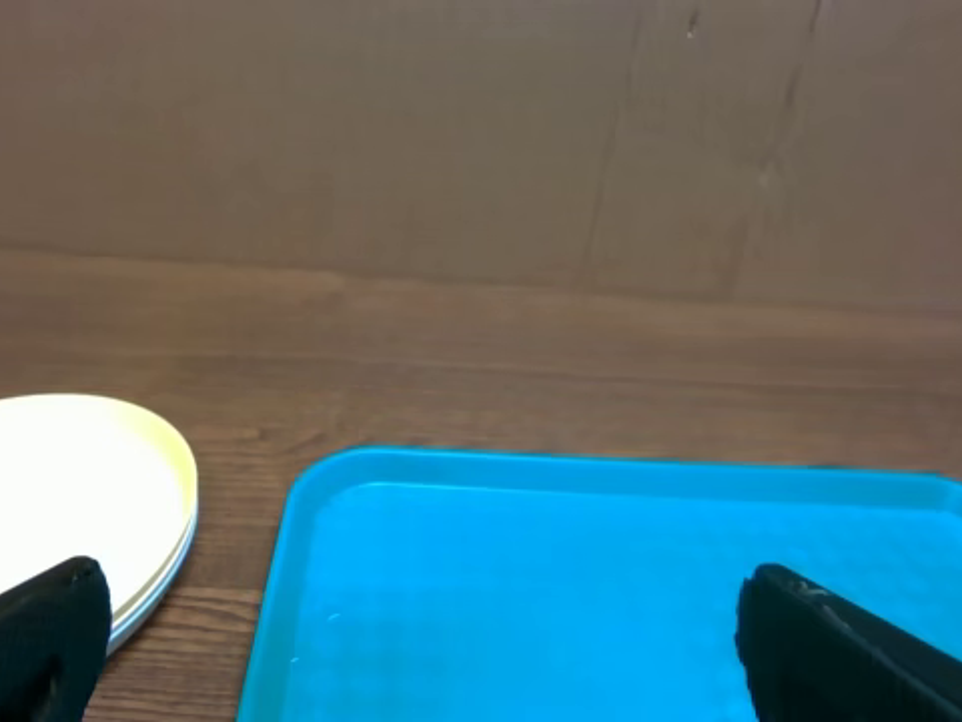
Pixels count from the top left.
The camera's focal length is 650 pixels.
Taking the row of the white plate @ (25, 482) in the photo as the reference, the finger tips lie below it.
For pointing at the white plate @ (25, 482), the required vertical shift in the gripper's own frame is down.
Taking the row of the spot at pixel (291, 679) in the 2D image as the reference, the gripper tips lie above it.
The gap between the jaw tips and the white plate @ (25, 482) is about 315 mm.
